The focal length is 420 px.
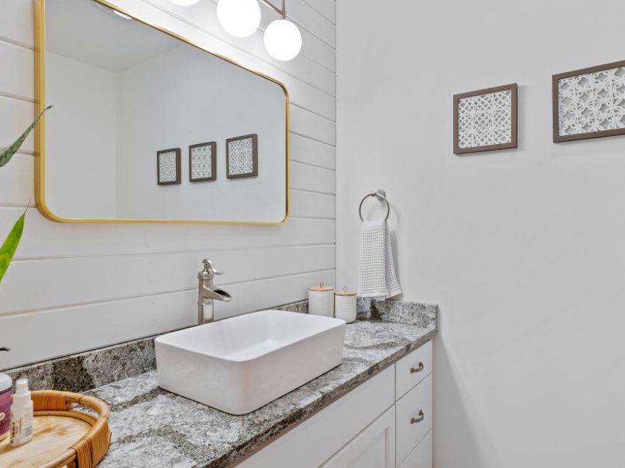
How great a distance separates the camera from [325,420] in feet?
3.43

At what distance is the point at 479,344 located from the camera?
5.08ft

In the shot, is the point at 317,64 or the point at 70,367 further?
the point at 317,64

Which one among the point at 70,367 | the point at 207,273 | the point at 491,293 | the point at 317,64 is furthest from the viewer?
the point at 317,64

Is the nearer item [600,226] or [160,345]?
[160,345]

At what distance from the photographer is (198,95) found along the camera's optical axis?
1.34 metres

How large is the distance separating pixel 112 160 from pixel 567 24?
4.92 ft

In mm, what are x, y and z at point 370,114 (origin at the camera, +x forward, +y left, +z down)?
(1815, -254, -521)

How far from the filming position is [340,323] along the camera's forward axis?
120 centimetres

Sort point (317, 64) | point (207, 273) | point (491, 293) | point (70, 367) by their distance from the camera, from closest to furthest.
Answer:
point (70, 367) → point (207, 273) → point (491, 293) → point (317, 64)

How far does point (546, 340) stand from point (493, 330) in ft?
0.59

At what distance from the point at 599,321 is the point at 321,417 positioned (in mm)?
984

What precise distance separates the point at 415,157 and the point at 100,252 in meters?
1.17

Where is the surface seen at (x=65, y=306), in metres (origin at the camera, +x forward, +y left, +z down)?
(1.04, 0.57, 0.17)

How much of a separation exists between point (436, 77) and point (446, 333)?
40.0 inches

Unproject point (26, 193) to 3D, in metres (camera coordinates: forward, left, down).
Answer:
(0.98, 0.62, -0.09)

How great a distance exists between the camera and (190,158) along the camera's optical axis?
4.33ft

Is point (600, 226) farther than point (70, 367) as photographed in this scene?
Yes

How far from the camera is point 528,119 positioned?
1.44m

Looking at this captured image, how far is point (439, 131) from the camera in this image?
1.64 meters

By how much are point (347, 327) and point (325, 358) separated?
526mm

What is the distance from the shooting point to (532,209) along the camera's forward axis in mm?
1436

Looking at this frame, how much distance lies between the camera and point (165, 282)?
1252 mm
